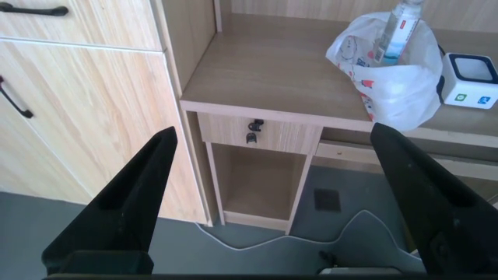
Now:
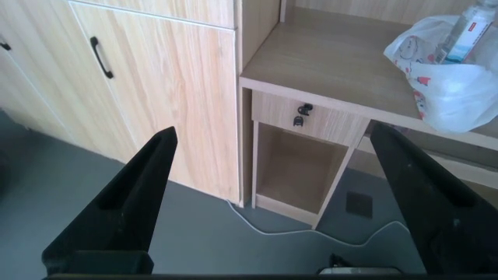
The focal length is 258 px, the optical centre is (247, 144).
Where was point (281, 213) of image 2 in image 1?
[252, 225]
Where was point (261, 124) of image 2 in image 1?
[213, 144]
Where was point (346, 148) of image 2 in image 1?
[304, 156]
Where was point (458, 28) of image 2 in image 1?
[391, 26]
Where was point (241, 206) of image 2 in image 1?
[210, 225]
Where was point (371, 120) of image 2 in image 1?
[324, 128]
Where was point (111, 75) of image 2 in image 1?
[30, 114]
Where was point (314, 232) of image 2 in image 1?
[289, 238]
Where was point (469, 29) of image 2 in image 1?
[400, 27]
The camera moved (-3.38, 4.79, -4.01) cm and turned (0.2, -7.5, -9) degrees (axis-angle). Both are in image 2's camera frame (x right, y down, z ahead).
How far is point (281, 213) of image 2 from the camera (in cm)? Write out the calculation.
Same point in image 1: (252, 225)
Lens distortion: small
Without the rotation = (252, 225) rotated by (-0.2, 7.5, 9) degrees = (273, 229)
Parallax in y = 229 - 213 = 16 px
Pixels from centre = 229 - 144 = 85 px
Depth = (focal length * move down - pixels from centre * move ahead) / parallax = (258 * 4.79 - 85 * (-4.01)) / 16 = (1235.82 - (-340.85)) / 16 = 1576.67 / 16 = 98.5 cm
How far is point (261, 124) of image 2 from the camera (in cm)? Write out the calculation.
Same point in image 1: (213, 144)
Lens distortion: small
Without the rotation = (213, 144) rotated by (-0.2, 7.5, 9) degrees = (247, 142)
Parallax in y = 142 - 124 = 18 px
Pixels from centre = 142 - 144 = -2 px
Depth = (focal length * move down - pixels from centre * move ahead) / parallax = (258 * 4.79 - (-2) * (-4.01)) / 18 = (1235.82 - 8.02) / 18 = 1227.8 / 18 = 68.2 cm
